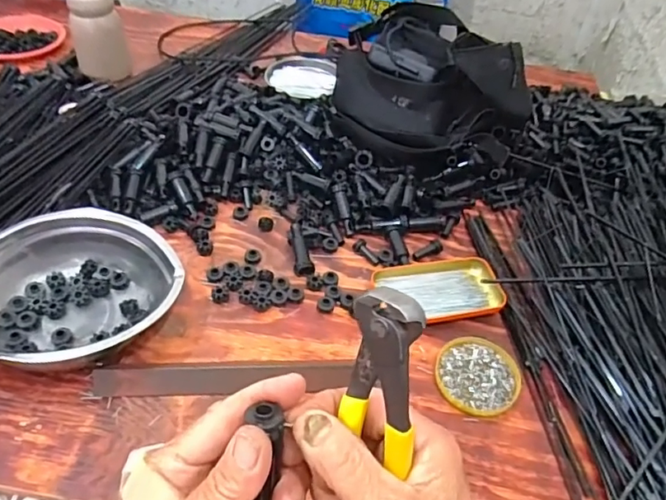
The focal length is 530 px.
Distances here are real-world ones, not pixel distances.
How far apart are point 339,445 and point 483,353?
1.170 ft

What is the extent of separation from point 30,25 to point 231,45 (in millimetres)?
380

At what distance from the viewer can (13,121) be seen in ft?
2.171

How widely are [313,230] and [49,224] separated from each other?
297 millimetres

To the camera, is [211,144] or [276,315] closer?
[276,315]

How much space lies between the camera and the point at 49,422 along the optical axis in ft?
1.579

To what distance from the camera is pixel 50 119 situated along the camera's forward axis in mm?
682

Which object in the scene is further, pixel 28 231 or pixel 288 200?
pixel 288 200

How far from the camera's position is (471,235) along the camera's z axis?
0.693 m

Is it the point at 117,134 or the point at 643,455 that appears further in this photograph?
the point at 117,134

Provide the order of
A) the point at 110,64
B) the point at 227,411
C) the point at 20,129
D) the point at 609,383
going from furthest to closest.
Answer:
the point at 110,64
the point at 20,129
the point at 609,383
the point at 227,411

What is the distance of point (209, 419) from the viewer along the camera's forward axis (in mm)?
259

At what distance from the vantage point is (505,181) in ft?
2.467

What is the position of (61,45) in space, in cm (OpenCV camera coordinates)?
(-50.4, -38.0, 96.9)

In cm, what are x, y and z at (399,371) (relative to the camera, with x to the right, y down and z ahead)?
(2.8, 5.2, 22.6)

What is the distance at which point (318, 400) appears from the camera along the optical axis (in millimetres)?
263

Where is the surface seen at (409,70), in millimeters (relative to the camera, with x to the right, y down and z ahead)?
(106, -250, 727)

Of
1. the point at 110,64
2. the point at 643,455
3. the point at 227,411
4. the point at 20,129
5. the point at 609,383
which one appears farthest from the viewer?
the point at 110,64

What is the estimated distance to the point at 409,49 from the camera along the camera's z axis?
793 millimetres

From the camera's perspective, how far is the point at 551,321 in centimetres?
58.2

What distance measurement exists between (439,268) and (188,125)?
1.307ft

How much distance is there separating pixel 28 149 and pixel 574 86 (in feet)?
3.065

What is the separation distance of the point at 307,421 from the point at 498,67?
2.014ft
